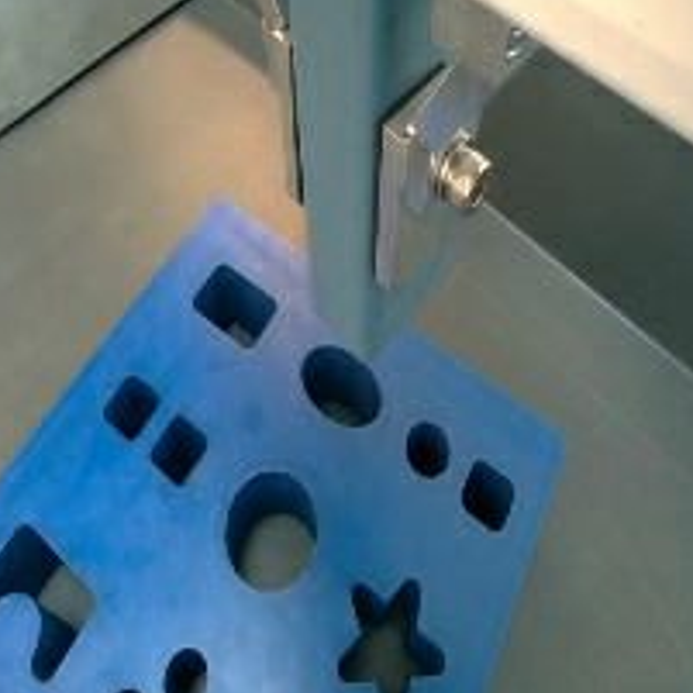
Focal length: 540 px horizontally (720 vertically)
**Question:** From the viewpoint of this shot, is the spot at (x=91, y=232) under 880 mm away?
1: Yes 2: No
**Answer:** 1: Yes

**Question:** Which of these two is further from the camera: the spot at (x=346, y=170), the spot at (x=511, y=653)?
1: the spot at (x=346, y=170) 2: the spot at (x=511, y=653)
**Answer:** 2: the spot at (x=511, y=653)

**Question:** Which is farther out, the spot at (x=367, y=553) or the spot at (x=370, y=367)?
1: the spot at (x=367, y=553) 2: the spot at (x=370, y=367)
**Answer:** 2: the spot at (x=370, y=367)

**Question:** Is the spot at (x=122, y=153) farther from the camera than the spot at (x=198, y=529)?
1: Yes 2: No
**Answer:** 1: Yes

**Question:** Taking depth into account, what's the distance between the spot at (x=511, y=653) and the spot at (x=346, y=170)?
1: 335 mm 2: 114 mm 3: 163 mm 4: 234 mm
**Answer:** 4: 234 mm

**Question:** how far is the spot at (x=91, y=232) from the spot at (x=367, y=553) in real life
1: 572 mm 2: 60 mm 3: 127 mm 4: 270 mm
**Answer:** 4: 270 mm

